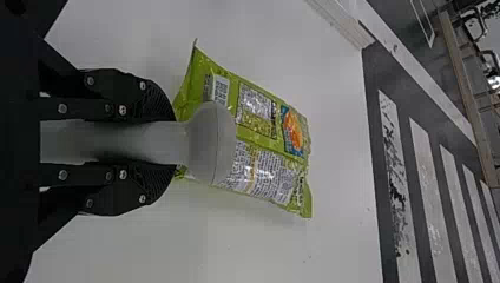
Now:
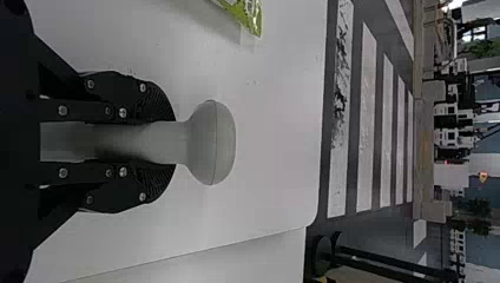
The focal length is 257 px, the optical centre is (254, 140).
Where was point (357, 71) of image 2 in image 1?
[413, 167]
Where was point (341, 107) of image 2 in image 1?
[400, 208]
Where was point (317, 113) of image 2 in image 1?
[375, 268]
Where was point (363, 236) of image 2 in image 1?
out of view
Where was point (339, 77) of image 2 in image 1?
[392, 175]
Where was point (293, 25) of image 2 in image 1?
[340, 186]
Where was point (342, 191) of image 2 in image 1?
out of view
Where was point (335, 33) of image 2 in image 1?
[381, 132]
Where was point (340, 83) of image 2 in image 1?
[394, 181]
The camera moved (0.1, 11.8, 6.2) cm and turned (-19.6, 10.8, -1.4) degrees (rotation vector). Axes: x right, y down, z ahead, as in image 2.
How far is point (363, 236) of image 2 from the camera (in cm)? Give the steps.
In image 1: out of view, so can't triangulate
Depth ~ 297.9 cm
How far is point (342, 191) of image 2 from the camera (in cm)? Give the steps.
In image 1: out of view, so can't triangulate
Depth ~ 250.0 cm
